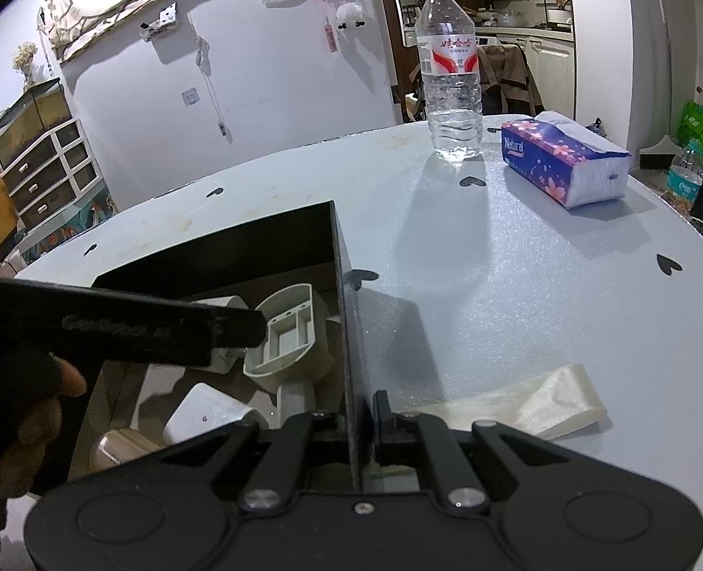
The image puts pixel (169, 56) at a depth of 85.3 cm.
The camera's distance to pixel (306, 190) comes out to 39.0 cm.
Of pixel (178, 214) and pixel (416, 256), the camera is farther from pixel (178, 214).
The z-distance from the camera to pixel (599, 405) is 12.7 cm.
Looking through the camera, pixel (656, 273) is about 18.9 cm away.
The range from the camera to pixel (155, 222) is 45.0 cm.
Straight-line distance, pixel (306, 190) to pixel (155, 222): 24.4 cm.
